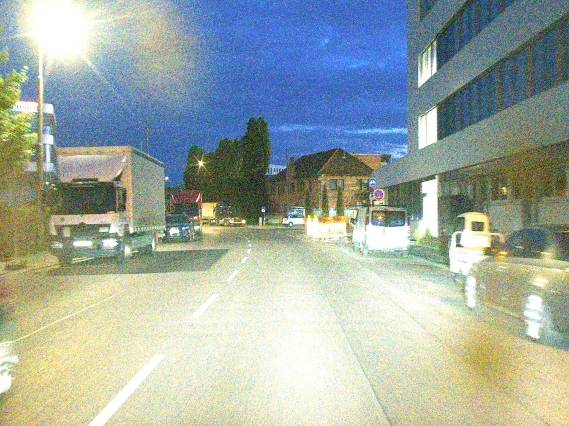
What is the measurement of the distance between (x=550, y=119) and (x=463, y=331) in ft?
42.6

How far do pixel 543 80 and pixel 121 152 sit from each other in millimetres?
14222

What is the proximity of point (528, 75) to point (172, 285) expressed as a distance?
1383cm

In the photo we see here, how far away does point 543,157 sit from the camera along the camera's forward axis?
69.8 feet

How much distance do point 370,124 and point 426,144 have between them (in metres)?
3.37

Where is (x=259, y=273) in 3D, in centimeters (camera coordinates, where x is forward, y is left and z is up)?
(1913, 69, -161)

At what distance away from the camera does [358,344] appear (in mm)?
8285

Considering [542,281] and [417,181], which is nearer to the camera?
[542,281]

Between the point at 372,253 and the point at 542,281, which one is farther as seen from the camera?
the point at 372,253

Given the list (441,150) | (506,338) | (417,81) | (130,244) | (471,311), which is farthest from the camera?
(417,81)

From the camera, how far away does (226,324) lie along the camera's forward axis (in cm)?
996

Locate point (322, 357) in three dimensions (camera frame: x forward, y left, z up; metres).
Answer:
(7.59, -0.43, -1.54)

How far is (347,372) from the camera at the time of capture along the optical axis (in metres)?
6.79

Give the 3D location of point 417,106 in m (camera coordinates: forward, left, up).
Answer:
(39.82, -7.81, 5.99)

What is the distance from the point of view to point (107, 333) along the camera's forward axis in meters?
9.49

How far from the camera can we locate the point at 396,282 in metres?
16.7

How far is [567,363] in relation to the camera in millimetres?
7265

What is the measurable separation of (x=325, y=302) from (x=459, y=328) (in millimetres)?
3577

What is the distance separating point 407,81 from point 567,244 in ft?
117

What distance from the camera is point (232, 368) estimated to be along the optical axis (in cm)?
698

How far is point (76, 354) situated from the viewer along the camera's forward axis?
7932 millimetres

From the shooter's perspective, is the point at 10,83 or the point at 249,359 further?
the point at 10,83

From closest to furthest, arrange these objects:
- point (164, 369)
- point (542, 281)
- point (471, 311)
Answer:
point (164, 369) → point (542, 281) → point (471, 311)
